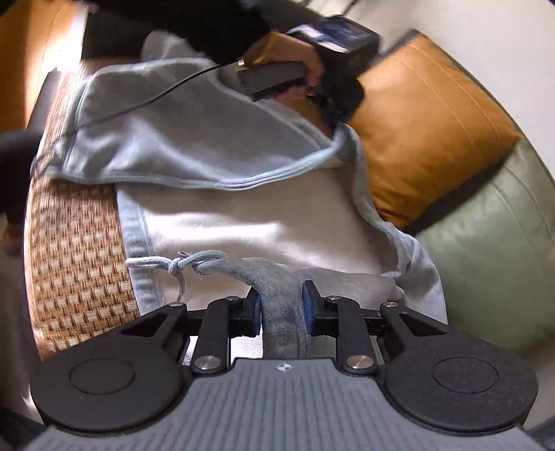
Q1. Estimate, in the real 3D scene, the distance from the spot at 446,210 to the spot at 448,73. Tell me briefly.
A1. Straight line: 29.8 cm.

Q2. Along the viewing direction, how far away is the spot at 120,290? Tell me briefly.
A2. Looks like 18.0 cm.

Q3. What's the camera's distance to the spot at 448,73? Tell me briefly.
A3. About 40.1 cm.

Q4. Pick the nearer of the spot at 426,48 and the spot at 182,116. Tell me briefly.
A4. Going with the spot at 182,116.

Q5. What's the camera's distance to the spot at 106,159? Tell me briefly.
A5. Maybe 21.0 cm.

